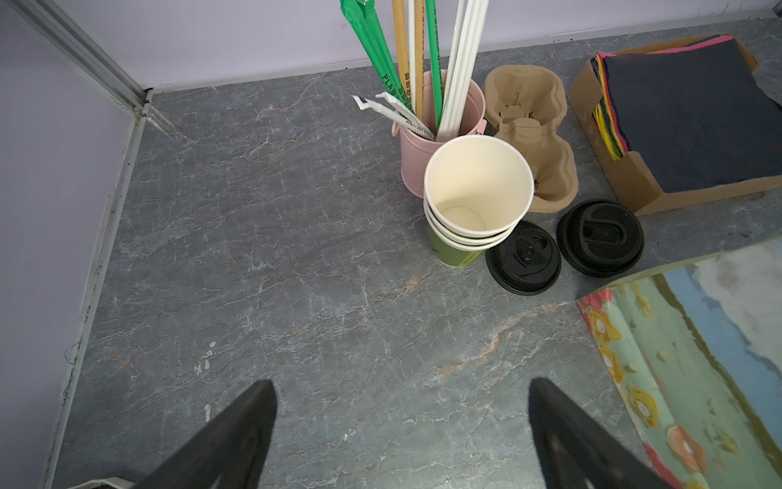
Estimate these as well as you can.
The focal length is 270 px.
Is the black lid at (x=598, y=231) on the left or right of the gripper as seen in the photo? right
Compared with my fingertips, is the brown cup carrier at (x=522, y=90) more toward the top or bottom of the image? top
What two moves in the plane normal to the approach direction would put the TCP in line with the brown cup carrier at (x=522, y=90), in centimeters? right by 19.0 / up by 9.1
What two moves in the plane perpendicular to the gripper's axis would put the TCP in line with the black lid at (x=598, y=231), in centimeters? right by 24.5 / down by 4.9
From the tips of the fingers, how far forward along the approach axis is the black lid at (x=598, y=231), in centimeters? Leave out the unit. 23.3
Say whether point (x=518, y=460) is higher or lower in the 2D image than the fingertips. lower
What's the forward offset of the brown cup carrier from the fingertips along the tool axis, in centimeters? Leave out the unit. 38.6
